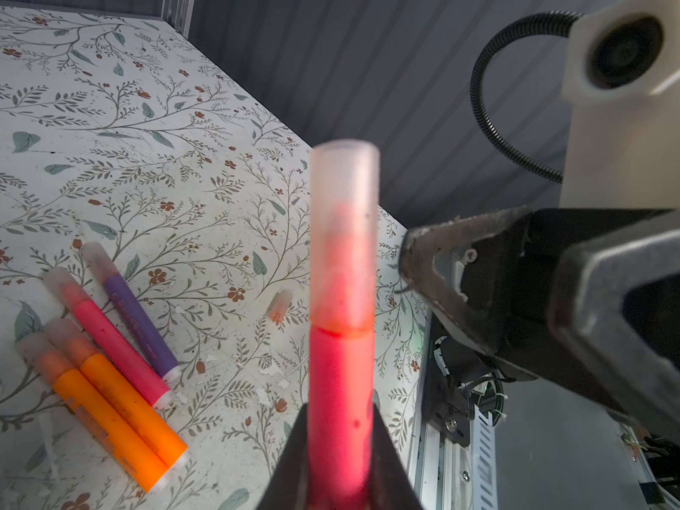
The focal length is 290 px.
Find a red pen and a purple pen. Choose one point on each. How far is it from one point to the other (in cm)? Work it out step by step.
Red pen: pixel (334, 434), depth ≈ 6.0 cm
Purple pen: pixel (159, 355), depth ≈ 22.8 cm
Difference in the image plane ≈ 14.7 cm
Depth difference = 22.8 - 6.0 = 16.8 cm
Straight-line distance = √(difference in the image plane² + depth difference²) = √(14.7² + 16.8²) = 22.3 cm
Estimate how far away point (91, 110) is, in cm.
34.5
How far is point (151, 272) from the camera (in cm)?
27.5
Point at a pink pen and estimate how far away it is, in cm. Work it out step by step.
Pixel: (57, 279)
Opposite edges: (49, 270), (167, 405)
Size in pixels = √((167 - 49)² + (405 - 270)²) = 179 px
True size ≈ 13.5 cm
Distance from the camera = focal length · true size / size in pixels = 290 · 13.5 / 179 = 21.9 cm
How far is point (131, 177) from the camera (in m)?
0.32
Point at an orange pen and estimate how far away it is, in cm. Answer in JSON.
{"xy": [102, 420], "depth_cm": 19.0}
